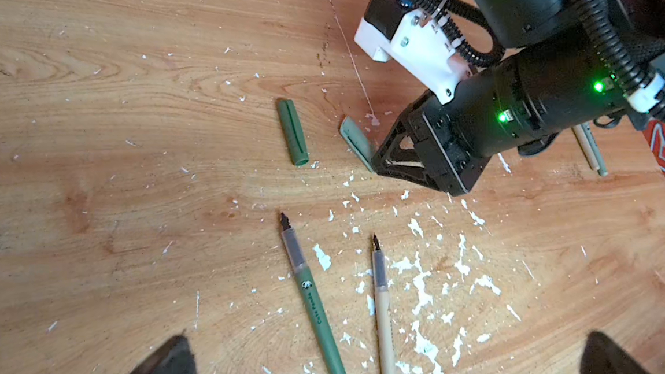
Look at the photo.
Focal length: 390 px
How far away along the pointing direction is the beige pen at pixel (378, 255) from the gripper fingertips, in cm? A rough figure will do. approx. 19 cm
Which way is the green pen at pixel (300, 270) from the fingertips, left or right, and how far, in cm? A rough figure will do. left by 6 cm
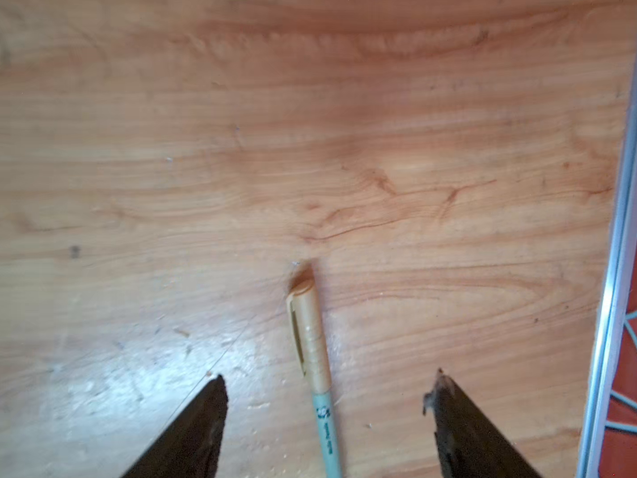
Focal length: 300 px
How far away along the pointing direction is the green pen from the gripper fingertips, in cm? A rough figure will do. approx. 5 cm
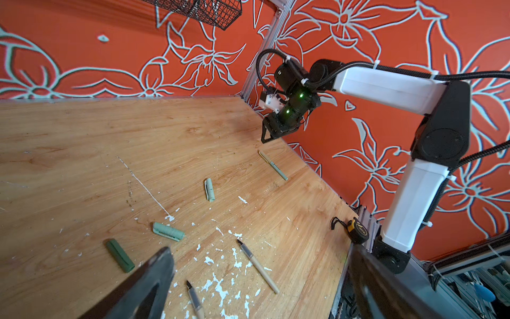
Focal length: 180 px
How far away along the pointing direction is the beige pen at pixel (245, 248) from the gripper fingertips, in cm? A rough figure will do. approx. 19 cm
